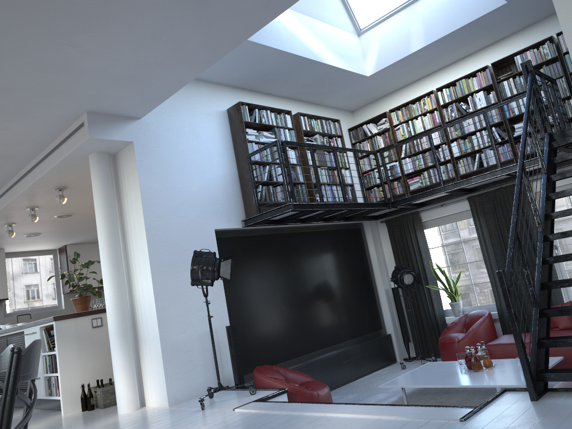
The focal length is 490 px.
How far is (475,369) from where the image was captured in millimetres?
5472

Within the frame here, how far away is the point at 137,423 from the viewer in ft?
15.6

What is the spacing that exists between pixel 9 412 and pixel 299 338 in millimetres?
6106

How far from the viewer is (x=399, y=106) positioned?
27.4 feet

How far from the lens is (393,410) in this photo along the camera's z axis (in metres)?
3.48

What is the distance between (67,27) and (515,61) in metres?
6.11

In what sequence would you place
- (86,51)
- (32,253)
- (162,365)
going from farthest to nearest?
(32,253)
(162,365)
(86,51)

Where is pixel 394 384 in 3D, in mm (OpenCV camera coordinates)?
(1240, 2161, 5647)

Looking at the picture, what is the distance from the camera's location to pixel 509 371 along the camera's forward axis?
5.19 m

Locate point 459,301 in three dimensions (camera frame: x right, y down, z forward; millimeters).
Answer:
(2780, 1710, 7933)

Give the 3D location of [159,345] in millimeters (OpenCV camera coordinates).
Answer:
(-1384, 1650, 5415)

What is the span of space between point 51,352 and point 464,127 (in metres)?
6.25

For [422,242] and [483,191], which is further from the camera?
[422,242]

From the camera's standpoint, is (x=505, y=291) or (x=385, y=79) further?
(x=385, y=79)

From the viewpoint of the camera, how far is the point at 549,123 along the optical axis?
5.02 m

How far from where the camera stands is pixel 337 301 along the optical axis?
778 cm

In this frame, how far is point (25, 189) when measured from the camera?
22.6ft

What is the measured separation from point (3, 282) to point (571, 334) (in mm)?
10585

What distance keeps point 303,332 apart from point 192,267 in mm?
2585

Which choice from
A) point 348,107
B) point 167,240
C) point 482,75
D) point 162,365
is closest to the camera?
point 162,365

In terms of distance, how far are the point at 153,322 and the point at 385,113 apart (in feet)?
17.2

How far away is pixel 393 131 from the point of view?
8364 mm

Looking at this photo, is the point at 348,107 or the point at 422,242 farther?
the point at 348,107
